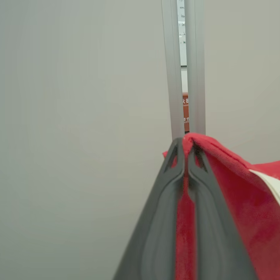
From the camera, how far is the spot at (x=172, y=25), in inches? 13.8 in
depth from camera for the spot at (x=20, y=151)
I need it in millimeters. 400 mm
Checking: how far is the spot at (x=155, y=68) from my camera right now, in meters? 0.372 m
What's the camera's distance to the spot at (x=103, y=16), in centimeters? 33.9 cm
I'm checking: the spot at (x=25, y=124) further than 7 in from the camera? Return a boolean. true
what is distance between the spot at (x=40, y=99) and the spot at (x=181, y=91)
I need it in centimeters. 26.4 cm
